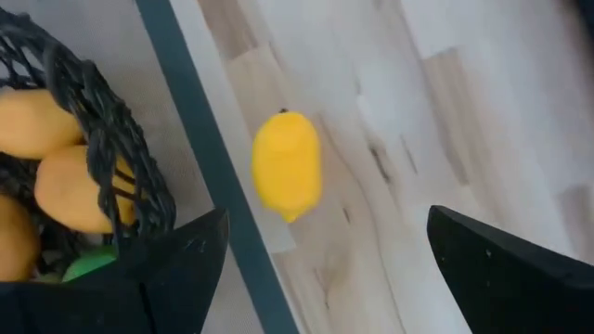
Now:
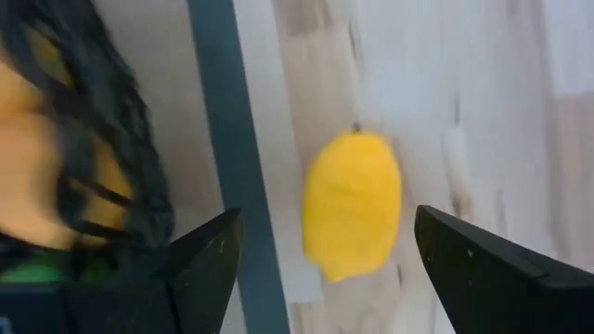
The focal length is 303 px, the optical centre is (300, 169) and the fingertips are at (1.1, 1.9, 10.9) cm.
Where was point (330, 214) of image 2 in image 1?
[272, 172]
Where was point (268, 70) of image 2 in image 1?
[220, 86]
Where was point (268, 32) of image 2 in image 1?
[215, 59]
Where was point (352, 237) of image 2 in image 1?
[288, 183]
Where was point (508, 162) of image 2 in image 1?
[402, 114]
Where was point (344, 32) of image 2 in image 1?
[267, 49]
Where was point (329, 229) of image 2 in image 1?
[273, 181]
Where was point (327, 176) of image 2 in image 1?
[265, 147]
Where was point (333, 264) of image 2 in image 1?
[284, 206]
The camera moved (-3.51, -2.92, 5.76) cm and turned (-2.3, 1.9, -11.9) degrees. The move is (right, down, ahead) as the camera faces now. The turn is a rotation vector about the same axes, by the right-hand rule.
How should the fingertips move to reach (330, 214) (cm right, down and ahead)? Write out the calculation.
In image 1: (272, 172)
Lens distortion: small
Without the rotation = (272, 172) rotated by (2.3, -1.9, 11.9) degrees = (263, 153)
Shift in x = 263 - 330 = -67 px
Pixels from centre = 263 - 300 = -37 px
Depth = (focal length · move right - pixels from centre · move ahead) / shift = (303 · (-3.51) - (-37) · 5.76) / (-67) = (-1063.53 - (-213.12)) / (-67) = -850.41 / (-67) = 12.7 cm
Right of the camera = (x - centre x) · depth / focal length = (330 - 300) · 12.7 / 303 = 1.3 cm
Down from the camera = (y - centre y) · depth / focal length = (214 - 169) · 12.7 / 303 = 1.9 cm
Offset = (right, down, depth) - fingertips = (1.3, 1.9, 12.7) - (1.1, 1.9, 10.9) = (0.2, 0.0, 1.8) cm
Would the fingertips close on that exact spot? no
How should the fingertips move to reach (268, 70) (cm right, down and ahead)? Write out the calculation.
In image 1: (220, 86)
Lens distortion: small
Without the rotation = (220, 86) rotated by (2.3, -1.9, 11.9) degrees = (229, 56)
Shift in x = 229 - 268 = -39 px
Pixels from centre = 229 - 300 = -71 px
Depth = (focal length · move right - pixels from centre · move ahead) / shift = (303 · (-3.51) - (-71) · 5.76) / (-39) = (-1063.53 - (-408.96)) / (-39) = -654.57 / (-39) = 16.8 cm
Right of the camera = (x - centre x) · depth / focal length = (268 - 300) · 16.8 / 303 = -1.8 cm
Down from the camera = (y - centre y) · depth / focal length = (70 - 169) · 16.8 / 303 = -5.5 cm
Offset = (right, down, depth) - fingertips = (-1.8, -5.5, 16.8) - (1.1, 1.9, 10.9) = (-2.9, -7.4, 5.9) cm
Would the fingertips close on that exact spot? no
